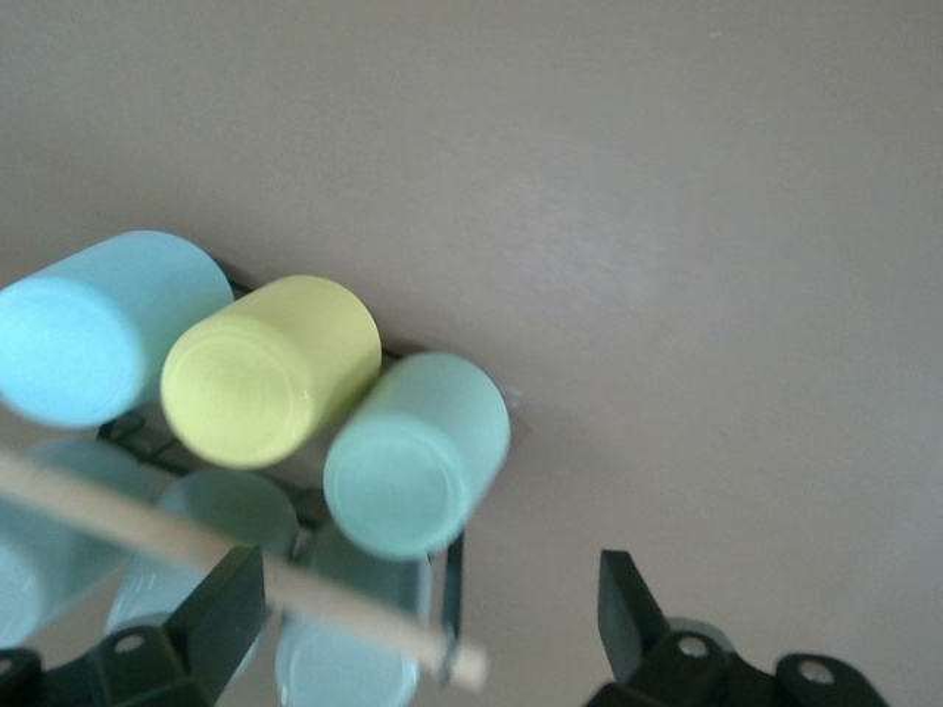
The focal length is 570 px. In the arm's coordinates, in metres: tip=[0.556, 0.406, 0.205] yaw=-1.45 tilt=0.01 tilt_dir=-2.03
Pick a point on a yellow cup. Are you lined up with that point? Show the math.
Yellow cup: pixel (264, 368)
Going straight down, the gripper lands at: (444, 494)
Error right in the image ~ -0.063 m
Error up in the image ~ 0.050 m
Image right, in the arm's axes = (cos(yaw), sin(yaw)) = (cos(-1.45), sin(-1.45)) = (0.121, -0.993)
Image up, in the arm's axes = (-sin(yaw), cos(yaw)) = (0.993, 0.121)
Move = error right * image right + error up * image up = -0.063 * (0.121, -0.993) + 0.050 * (0.993, 0.121) = (0.042, 0.069) m
New position = tip + move = (0.556, 0.406) + (0.042, 0.069) = (0.598, 0.475) m
Distance to move = sqrt(0.042**2 + 0.069**2) = 0.081 m
Lined up (within 0.02 m)? 0.081 >= 0.02, so no
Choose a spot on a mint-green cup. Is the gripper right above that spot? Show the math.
Mint-green cup: pixel (422, 449)
Going straight down, the gripper lands at: (444, 494)
Error right in the image ~ -0.008 m
Error up in the image ~ 0.017 m
Image right, in the arm's axes = (cos(yaw), sin(yaw)) = (cos(-1.45), sin(-1.45)) = (0.121, -0.993)
Image up, in the arm's axes = (-sin(yaw), cos(yaw)) = (0.993, 0.121)
Move = error right * image right + error up * image up = -0.008 * (0.121, -0.993) + 0.017 * (0.993, 0.121) = (0.016, 0.010) m
New position = tip + move = (0.556, 0.406) + (0.016, 0.010) = (0.572, 0.416) m
Distance to move = sqrt(0.016**2 + 0.010**2) = 0.019 m
Lined up (within 0.02 m)? 0.019 < 0.02, so yes
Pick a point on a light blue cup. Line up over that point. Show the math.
Light blue cup: pixel (90, 324)
Going straight down, the gripper lands at: (444, 494)
Error right in the image ~ -0.123 m
Error up in the image ~ 0.067 m
Image right, in the arm's axes = (cos(yaw), sin(yaw)) = (cos(-1.45), sin(-1.45)) = (0.121, -0.993)
Image up, in the arm's axes = (-sin(yaw), cos(yaw)) = (0.993, 0.121)
Move = error right * image right + error up * image up = -0.123 * (0.121, -0.993) + 0.067 * (0.993, 0.121) = (0.052, 0.130) m
New position = tip + move = (0.556, 0.406) + (0.052, 0.130) = (0.608, 0.536) m
Distance to move = sqrt(0.052**2 + 0.130**2) = 0.140 m
Lined up to begin with (within 0.02 m)? 0.140 >= 0.02, so no
